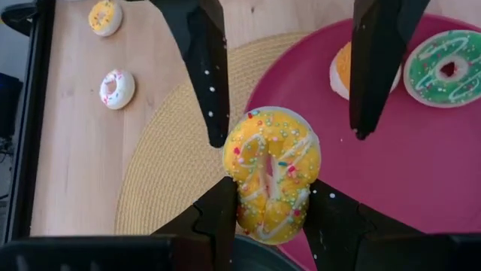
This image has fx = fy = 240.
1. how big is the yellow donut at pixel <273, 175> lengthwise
49 mm
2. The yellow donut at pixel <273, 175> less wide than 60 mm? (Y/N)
Y
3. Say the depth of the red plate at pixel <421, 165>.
169 mm
